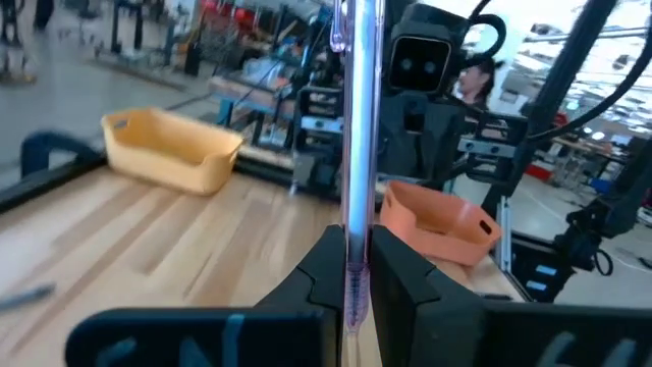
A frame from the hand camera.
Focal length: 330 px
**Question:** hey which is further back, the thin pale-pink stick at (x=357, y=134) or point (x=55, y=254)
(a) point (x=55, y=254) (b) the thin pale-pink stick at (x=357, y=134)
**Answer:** a

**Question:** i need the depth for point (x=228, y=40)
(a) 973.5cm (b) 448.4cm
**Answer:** b

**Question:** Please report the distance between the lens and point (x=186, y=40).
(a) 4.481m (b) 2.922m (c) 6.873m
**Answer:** a

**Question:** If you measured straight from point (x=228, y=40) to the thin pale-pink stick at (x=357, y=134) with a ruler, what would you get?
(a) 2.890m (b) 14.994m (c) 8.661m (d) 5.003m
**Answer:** d

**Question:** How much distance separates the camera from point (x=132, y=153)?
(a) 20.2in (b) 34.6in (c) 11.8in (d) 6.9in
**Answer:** a

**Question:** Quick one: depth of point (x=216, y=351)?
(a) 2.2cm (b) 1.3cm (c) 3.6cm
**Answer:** c

